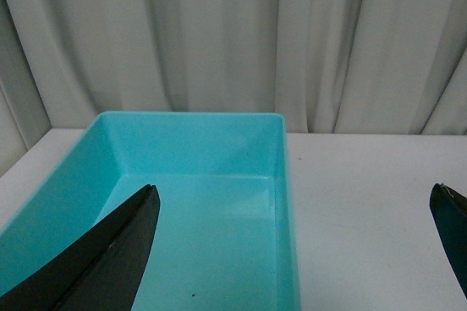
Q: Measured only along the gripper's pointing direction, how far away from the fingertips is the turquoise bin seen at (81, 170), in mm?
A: About 232 millimeters along the axis.
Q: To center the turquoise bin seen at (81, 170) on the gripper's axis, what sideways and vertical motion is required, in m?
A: Go 0.217 meters left and 0.182 meters down.
